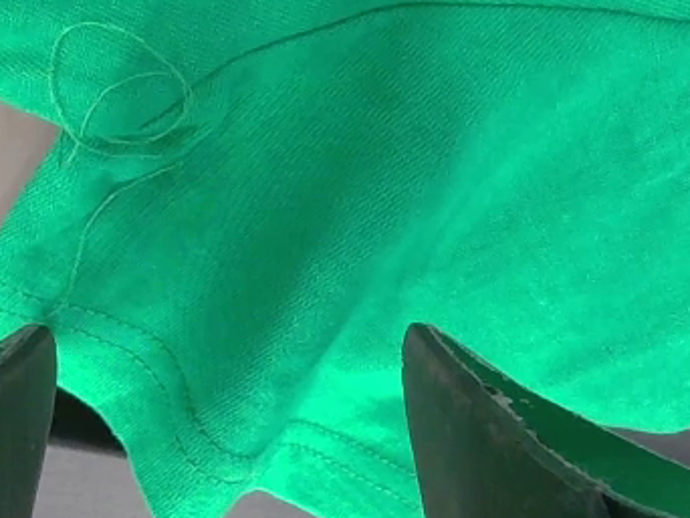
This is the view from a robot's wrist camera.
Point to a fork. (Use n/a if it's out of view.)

n/a

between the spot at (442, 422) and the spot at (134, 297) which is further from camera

The spot at (134, 297)

